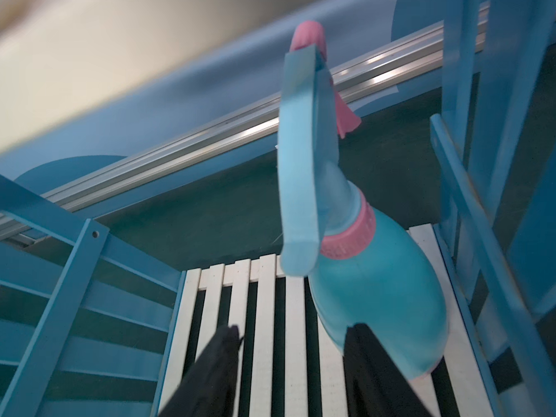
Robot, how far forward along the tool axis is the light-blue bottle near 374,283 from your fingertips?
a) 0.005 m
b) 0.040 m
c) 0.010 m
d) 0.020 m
b) 0.040 m
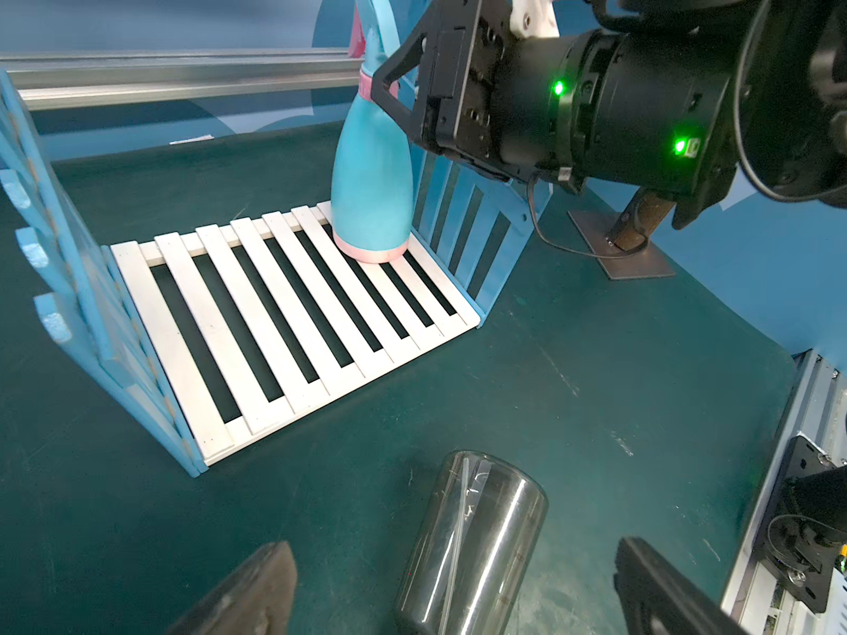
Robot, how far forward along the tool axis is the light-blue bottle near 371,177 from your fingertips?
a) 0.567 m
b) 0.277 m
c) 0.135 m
b) 0.277 m
